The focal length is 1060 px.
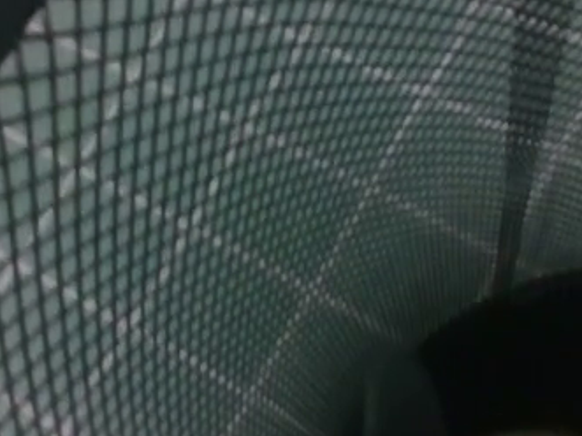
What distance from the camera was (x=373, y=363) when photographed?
0.35m

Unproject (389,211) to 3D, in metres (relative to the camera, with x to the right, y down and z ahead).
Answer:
(0.034, -0.002, 0.373)

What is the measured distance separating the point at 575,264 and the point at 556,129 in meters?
0.05

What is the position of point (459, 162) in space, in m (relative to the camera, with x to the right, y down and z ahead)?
(0.059, -0.019, 0.377)

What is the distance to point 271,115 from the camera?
391 millimetres

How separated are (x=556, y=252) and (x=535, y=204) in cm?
1.8

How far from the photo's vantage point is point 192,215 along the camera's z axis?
1.248 ft

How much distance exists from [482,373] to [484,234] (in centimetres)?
5.2

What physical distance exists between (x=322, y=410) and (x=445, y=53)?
0.14m

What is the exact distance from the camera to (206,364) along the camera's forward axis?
1.184ft

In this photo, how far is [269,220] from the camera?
37.7 centimetres

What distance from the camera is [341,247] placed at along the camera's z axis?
0.37m

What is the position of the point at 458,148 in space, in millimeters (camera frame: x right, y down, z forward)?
(59, -24, 379)

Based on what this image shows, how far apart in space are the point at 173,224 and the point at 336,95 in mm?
76

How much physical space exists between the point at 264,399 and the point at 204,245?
59mm

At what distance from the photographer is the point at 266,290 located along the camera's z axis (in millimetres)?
368

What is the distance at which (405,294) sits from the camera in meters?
0.36

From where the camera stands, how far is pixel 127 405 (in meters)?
0.36
